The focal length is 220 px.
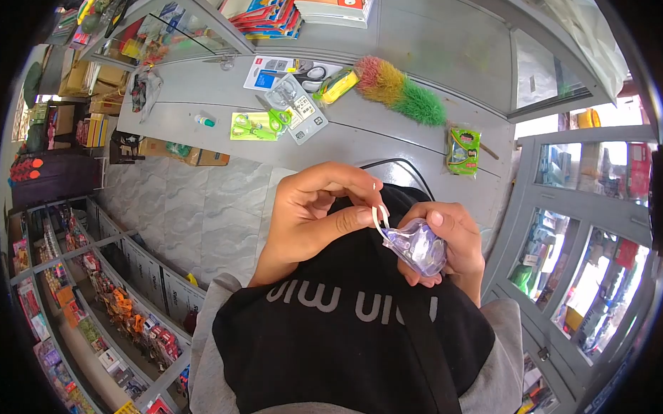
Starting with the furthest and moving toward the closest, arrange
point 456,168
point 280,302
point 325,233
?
point 456,168, point 280,302, point 325,233

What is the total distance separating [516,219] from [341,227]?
4.638 feet

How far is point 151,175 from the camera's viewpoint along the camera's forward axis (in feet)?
5.417

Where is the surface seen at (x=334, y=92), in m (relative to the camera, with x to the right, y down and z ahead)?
(0.005, -0.232, 0.401)

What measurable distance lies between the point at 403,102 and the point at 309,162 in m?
0.263

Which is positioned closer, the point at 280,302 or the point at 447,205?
the point at 447,205

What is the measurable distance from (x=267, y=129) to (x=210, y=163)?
35.82 inches

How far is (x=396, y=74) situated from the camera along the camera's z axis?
39.1cm

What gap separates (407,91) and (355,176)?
38.3 centimetres

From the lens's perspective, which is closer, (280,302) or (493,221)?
(280,302)

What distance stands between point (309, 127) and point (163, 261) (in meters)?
2.114

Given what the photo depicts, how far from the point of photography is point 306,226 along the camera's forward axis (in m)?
0.160

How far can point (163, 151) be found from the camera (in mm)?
1008

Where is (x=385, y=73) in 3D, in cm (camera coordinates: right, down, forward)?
(11.4, -28.2, 38.9)

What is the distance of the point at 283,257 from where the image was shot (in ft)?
0.579

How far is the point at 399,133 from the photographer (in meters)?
0.467

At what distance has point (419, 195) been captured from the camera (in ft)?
1.496

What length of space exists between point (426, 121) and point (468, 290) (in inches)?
14.13

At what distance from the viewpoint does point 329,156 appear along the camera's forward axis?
0.507 metres

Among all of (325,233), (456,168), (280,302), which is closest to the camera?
(325,233)

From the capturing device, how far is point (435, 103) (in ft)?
1.332

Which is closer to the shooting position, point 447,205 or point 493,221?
point 447,205

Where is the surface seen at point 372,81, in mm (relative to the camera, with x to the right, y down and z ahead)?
(86, -264, 401)
